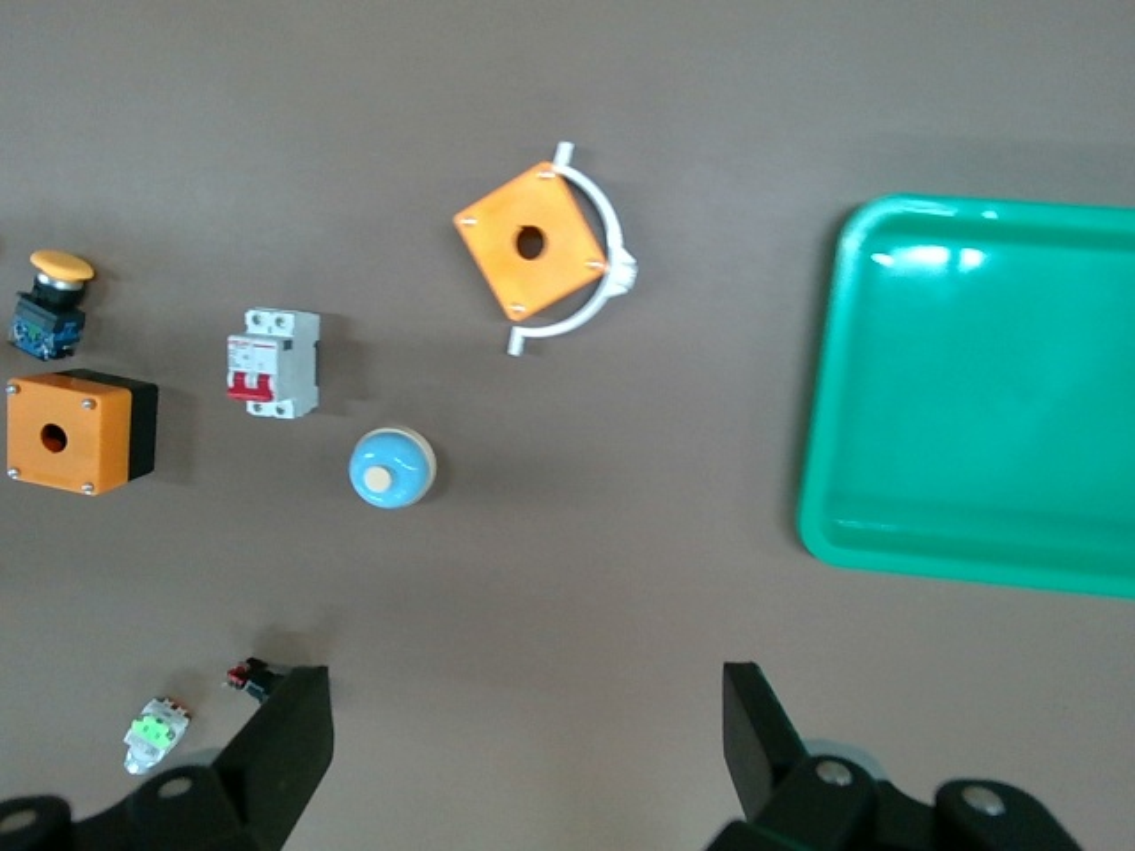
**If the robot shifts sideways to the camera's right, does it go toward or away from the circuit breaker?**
away from

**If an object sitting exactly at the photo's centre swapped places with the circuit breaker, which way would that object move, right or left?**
left

